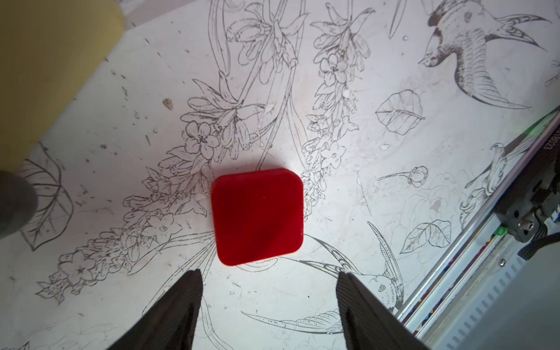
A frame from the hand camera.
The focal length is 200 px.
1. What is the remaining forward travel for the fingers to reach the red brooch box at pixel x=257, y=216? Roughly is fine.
In the gripper's forward direction, the gap from the tips to the red brooch box at pixel x=257, y=216 measures 3 cm.
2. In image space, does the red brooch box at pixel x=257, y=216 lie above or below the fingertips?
The red brooch box at pixel x=257, y=216 appears above the fingertips in the image.
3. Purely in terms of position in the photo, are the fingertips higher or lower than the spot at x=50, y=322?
In the photo, the fingertips appear higher than the spot at x=50, y=322.
